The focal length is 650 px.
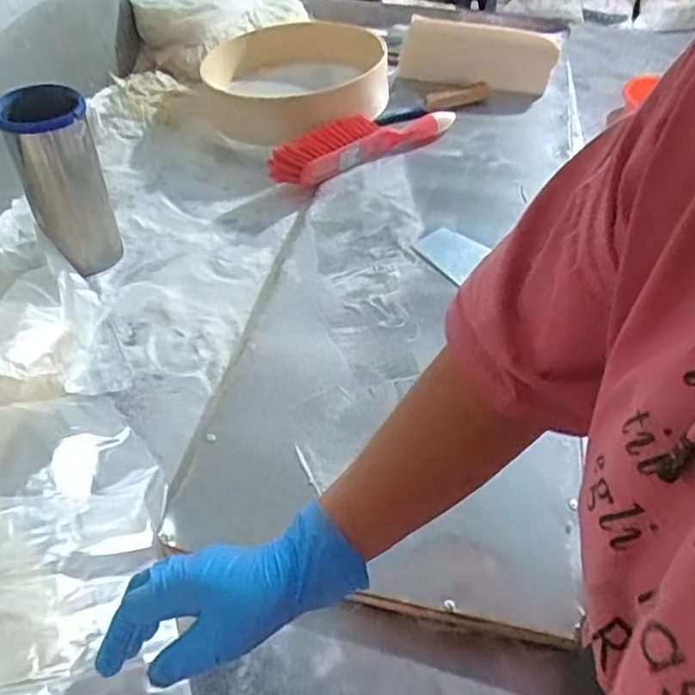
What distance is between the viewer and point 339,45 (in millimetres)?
1310

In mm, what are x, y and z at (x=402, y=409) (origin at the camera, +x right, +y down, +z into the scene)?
(37, 42, 435)

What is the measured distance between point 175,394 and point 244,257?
244mm

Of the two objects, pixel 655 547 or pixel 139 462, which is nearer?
pixel 655 547

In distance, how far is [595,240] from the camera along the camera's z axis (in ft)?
0.986

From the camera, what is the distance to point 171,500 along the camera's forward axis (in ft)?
1.892

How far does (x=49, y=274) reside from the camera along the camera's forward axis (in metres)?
0.714

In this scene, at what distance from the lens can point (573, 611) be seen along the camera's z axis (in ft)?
1.689

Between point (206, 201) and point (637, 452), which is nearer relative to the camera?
point (637, 452)

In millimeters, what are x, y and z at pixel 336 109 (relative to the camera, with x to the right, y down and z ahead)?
(-21, -460, 1258)

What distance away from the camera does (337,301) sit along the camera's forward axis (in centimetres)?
76.9

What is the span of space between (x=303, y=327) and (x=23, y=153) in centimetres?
34.7

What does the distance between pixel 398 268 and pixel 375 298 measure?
0.064m

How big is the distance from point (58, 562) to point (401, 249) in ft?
1.752

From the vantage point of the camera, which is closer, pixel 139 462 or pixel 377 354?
pixel 139 462

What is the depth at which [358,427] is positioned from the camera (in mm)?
644

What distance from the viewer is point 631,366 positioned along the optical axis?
0.264 metres

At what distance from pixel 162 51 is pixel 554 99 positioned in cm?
72.1

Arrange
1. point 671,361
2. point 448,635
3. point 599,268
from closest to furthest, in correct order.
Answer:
point 671,361, point 599,268, point 448,635

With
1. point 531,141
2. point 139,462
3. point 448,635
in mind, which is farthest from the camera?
point 531,141

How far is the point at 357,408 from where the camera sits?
25.97 inches

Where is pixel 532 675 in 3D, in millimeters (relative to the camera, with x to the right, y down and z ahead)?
(140, 250, 495)

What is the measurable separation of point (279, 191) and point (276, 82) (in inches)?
14.69
